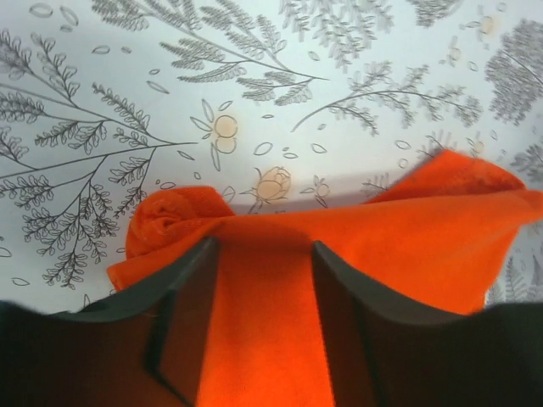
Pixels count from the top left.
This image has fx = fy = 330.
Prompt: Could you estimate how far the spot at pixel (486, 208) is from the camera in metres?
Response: 0.186 m

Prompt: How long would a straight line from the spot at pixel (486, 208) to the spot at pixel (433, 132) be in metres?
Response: 0.052 m

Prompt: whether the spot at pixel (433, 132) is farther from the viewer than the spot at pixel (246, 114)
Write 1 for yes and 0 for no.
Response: 1

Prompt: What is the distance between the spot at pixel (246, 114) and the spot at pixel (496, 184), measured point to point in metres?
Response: 0.170 m

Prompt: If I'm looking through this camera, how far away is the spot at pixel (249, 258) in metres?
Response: 0.149 m

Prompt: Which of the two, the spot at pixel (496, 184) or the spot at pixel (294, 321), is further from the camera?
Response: the spot at pixel (496, 184)

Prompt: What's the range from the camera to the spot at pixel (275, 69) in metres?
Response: 0.153 m

